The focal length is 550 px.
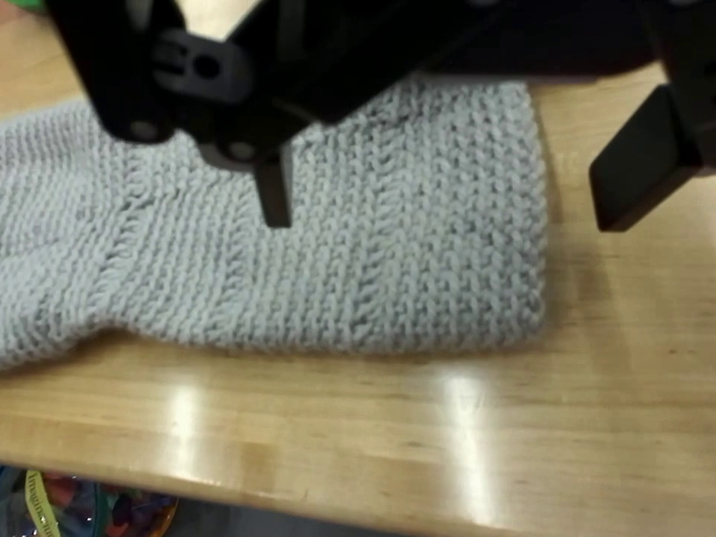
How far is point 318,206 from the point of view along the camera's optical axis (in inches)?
7.12

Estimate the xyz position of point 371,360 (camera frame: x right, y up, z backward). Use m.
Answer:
(0.004, -0.029, -0.175)

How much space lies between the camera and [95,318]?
19.7 cm

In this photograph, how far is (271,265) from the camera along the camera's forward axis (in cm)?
18.1

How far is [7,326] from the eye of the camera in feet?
0.683

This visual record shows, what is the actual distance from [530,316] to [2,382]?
0.724 ft

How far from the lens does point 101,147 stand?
230 mm

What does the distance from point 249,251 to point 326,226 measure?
30mm

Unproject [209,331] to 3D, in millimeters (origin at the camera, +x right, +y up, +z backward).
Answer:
(-49, -21, -179)

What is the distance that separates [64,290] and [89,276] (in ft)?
0.037

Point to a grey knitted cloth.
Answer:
(321,276)

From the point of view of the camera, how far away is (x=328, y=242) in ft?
0.575

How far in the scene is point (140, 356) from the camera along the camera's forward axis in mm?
209

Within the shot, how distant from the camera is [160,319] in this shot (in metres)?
0.189

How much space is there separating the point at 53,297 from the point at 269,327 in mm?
96
